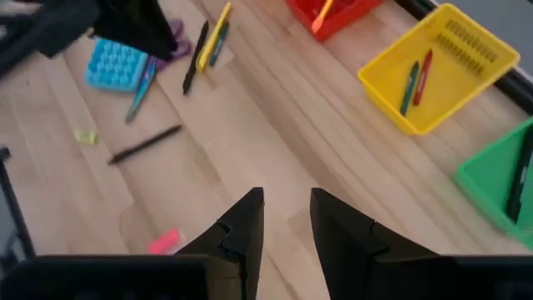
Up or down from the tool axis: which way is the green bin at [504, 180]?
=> Down
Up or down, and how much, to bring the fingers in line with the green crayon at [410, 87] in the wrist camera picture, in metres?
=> 0.007 m up
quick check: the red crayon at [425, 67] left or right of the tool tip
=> Right
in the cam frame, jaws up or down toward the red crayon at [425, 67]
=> Up
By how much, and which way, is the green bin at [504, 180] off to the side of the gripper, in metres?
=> 0.291 m right
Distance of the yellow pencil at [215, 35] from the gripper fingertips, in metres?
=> 0.434 m
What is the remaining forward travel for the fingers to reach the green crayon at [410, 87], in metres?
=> 0.295 m
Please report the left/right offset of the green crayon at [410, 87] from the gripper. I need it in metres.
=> 0.196 m right
